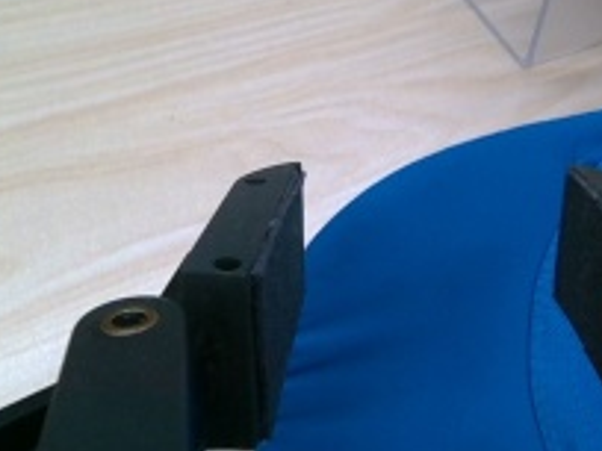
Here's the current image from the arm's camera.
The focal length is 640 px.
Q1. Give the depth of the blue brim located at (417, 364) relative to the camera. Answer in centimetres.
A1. 15.1

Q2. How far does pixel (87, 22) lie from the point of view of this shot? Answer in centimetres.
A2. 25.2

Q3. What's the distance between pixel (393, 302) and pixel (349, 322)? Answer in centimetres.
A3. 1.2

